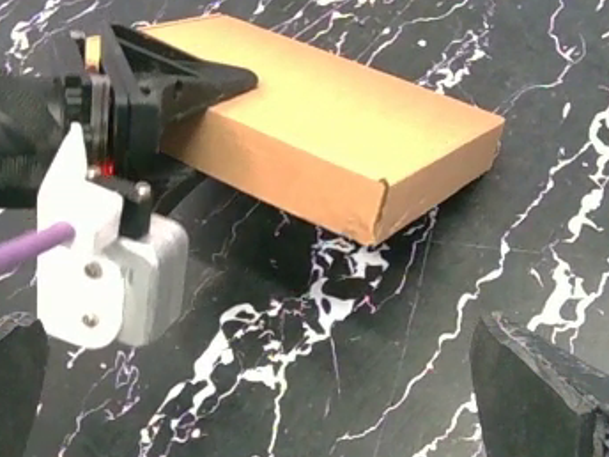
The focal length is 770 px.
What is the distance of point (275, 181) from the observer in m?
0.347

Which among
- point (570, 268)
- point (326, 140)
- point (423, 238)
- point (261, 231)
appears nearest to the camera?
point (326, 140)

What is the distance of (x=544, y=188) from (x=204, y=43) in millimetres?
202

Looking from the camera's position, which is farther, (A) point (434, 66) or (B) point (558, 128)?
(A) point (434, 66)

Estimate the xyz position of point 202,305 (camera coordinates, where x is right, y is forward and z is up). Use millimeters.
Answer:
(-57, 431, -43)

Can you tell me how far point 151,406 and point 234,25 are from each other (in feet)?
0.745

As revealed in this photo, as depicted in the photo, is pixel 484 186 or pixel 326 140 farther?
pixel 484 186

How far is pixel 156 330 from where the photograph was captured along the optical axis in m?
0.266

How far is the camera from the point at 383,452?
365 millimetres

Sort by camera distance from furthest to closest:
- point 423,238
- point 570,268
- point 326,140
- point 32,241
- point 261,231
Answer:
point 261,231
point 423,238
point 570,268
point 326,140
point 32,241

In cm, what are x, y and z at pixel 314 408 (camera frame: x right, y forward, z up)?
(0.5, 38.5, -9.0)

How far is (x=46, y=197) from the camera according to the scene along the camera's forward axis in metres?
0.248

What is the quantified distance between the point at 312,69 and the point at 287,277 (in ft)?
0.376

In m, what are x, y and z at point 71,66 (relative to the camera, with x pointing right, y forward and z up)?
(-0.094, 0.308, 0.065)

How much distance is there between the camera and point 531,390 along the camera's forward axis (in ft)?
0.369

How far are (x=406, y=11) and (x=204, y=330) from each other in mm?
245

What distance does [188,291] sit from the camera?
0.438m

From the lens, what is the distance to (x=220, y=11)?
1.799 ft

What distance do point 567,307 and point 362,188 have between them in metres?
0.130

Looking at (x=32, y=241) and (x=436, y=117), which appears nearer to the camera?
(x=32, y=241)

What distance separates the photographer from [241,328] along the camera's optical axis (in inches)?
16.45

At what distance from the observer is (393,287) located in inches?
16.03

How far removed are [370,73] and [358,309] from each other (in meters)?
0.134
